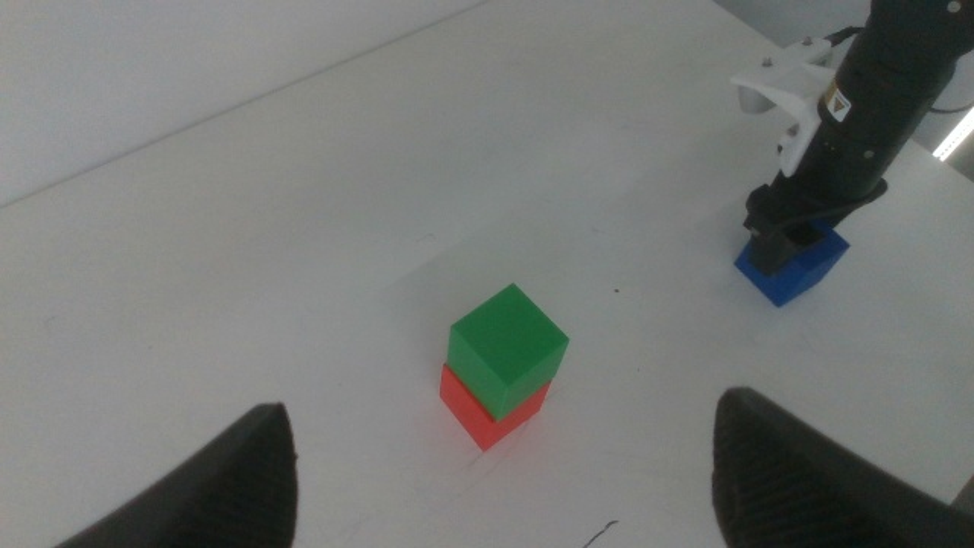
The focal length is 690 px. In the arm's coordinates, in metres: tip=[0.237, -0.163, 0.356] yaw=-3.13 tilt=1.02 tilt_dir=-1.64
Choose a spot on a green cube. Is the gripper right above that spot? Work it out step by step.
Green cube: at (509, 343)
Where the gripper would land: below the image
Gap right in the image: about 0.033 m
Gap up in the image: about 0.159 m
Image right, in the arm's axes = (cos(yaw), sin(yaw)) = (cos(-3.13), sin(-3.13)) = (-1.000, -0.012)
Image up, in the arm's axes = (-sin(yaw), cos(yaw)) = (0.012, -1.000)
Move = gap right * image right + gap up * image up = 0.033 * (-1.000, -0.012) + 0.159 * (0.012, -1.000) = (-0.031, -0.159) m
Target = tip + move = (0.237, -0.163) + (-0.031, -0.159) = (0.206, -0.322) m
Length of the move = sqrt((-0.031)^2 + (-0.159)^2) = 0.162 m
Lined up (within 0.02 m)? 0.162 >= 0.02, so no
